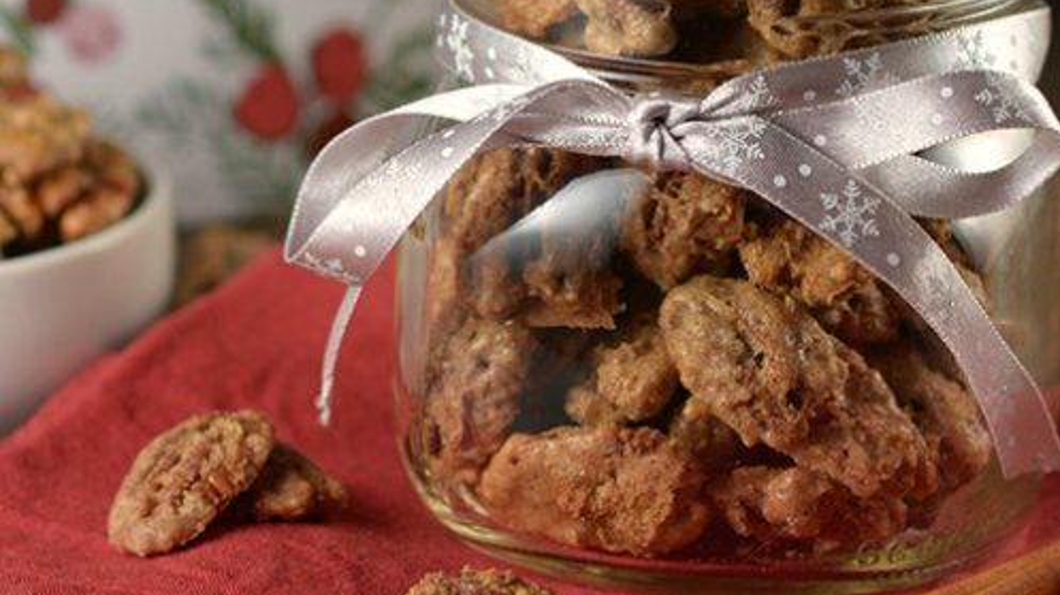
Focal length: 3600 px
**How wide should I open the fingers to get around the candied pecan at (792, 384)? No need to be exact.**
Just about 2 centimeters.

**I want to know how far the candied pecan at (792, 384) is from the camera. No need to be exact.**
It's roughly 51 centimeters from the lens.

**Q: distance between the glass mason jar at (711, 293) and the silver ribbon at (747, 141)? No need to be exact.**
I'd say 2 centimeters.

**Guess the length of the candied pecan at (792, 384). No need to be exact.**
It comes to about 5 centimeters.

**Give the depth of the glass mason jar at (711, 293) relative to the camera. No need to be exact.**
51 centimeters from the camera.

